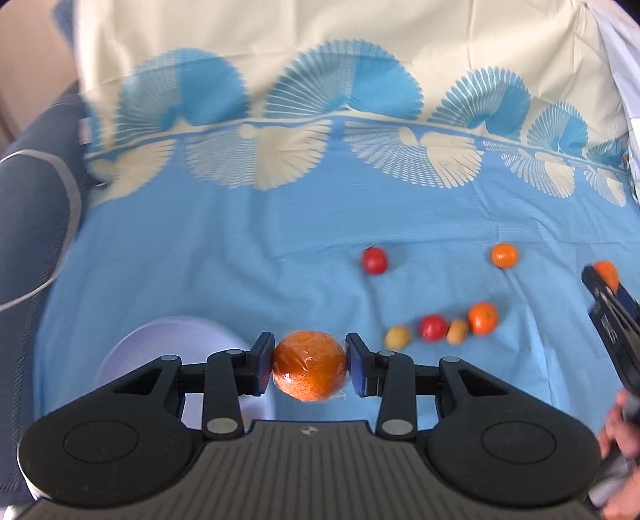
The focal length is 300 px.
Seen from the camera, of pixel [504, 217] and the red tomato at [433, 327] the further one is pixel [504, 217].
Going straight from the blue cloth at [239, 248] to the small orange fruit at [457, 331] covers 27.0 centimetres.
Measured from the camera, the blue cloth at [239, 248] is 35.8 centimetres away.
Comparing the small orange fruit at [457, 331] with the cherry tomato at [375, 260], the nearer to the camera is the small orange fruit.
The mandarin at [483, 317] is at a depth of 28.7 centimetres.
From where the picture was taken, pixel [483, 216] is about 39.1 centimetres away.
